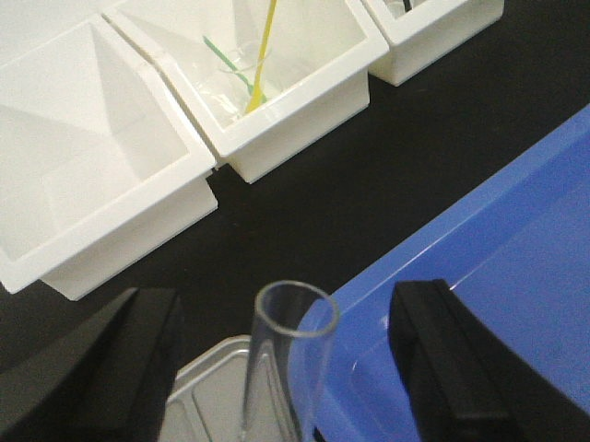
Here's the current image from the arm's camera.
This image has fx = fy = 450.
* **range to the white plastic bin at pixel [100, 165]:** 45.4 centimeters
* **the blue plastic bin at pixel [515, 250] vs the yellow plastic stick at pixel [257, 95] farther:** The yellow plastic stick
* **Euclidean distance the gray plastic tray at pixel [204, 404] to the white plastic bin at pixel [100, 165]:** 28.8 centimeters
